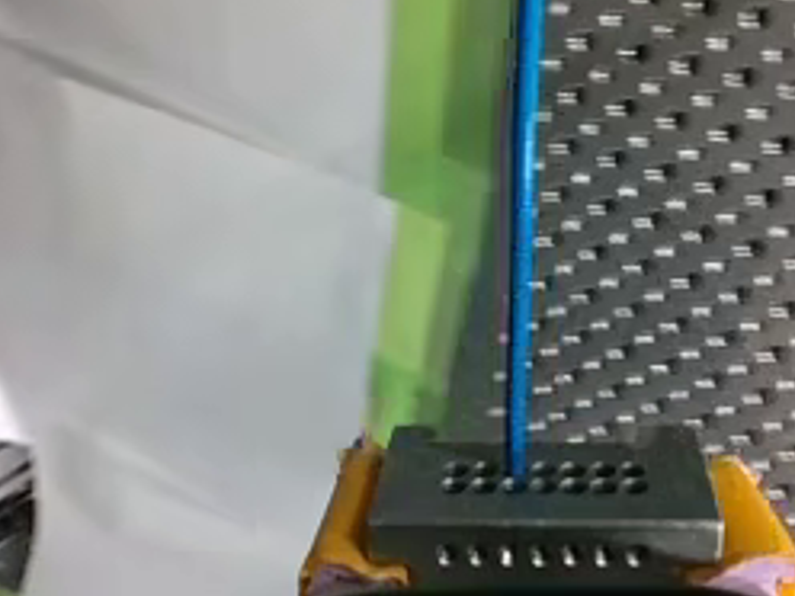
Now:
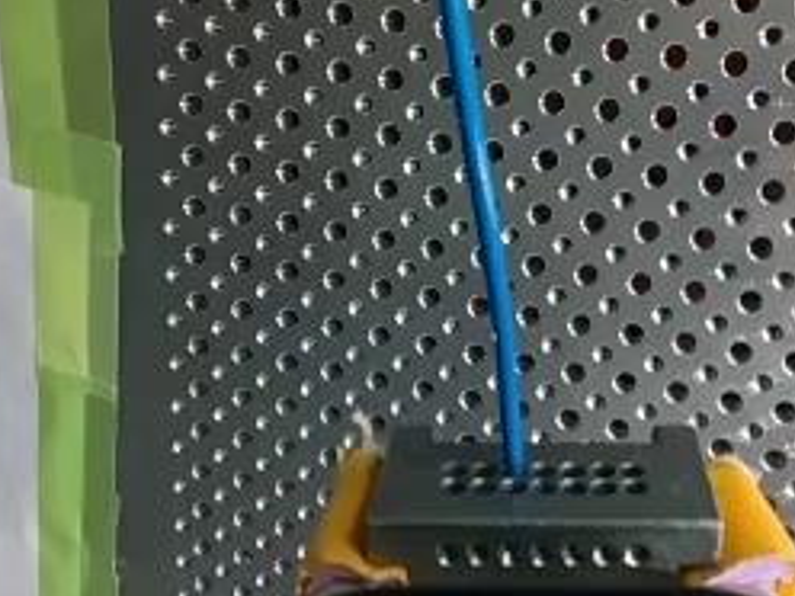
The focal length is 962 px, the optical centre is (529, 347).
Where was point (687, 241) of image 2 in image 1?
out of view
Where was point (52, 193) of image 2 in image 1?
[415, 209]
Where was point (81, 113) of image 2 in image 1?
[454, 140]
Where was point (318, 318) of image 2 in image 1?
[658, 359]
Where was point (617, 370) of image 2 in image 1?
out of view
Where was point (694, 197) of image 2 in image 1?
out of view
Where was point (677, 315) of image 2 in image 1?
out of view
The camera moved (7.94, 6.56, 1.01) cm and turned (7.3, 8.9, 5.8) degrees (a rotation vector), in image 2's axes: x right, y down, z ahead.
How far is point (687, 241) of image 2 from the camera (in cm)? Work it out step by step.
In image 1: out of view, so can't triangulate
Estimated depth ~ 34.6 cm
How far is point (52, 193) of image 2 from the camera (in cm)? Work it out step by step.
In image 1: (415, 209)
Lens distortion: small
Without the rotation = (415, 209) rotated by (-7.3, -8.9, -5.8) degrees = (254, 350)
Shift in x = 254 - 52 = 202 px
Pixels from centre = 254 - 529 = -275 px
Depth = (focal length * move right - pixels from centre * move ahead) / shift = (962 * 7.94 - (-275) * 1.01) / 202 = (7638.28 - (-277.75)) / 202 = 7916.03 / 202 = 39.2 cm
